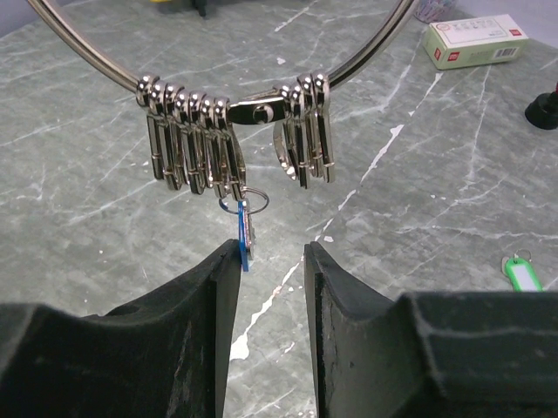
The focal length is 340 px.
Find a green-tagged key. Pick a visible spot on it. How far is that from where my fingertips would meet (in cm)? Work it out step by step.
Where the fingertips would meet: pixel (278, 245), depth ~ 14.9 cm
Green-tagged key: pixel (518, 269), depth ~ 30.9 cm
Ahead = object depth - fingertip depth = 30.9 - 14.9 = 16.0 cm
Right of the fingertips ~ 21.5 cm
Down from the fingertips ~ 4.1 cm
Straight-line distance = sqrt(ahead**2 + right**2 + down**2) = sqrt(16.0**2 + 21.5**2 + 4.1**2) = 27.1 cm
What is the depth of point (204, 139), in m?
0.096
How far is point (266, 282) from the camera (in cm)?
30.0
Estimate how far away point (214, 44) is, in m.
0.461
